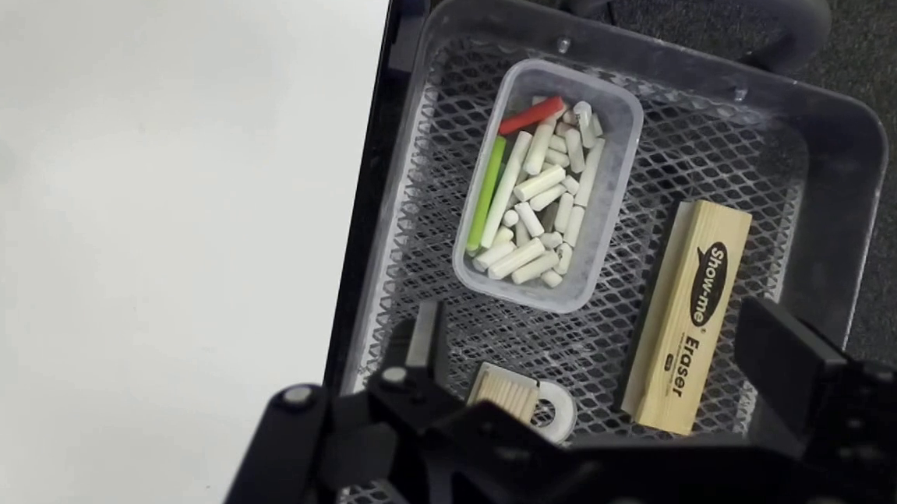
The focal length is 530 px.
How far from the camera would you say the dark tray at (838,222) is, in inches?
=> roughly 13.8 in
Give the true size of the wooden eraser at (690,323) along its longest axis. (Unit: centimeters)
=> roughly 15.1 cm
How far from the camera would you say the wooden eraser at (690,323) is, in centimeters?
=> roughly 34.4 cm
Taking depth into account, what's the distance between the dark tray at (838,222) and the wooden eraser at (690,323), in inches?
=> roughly 4.7 in
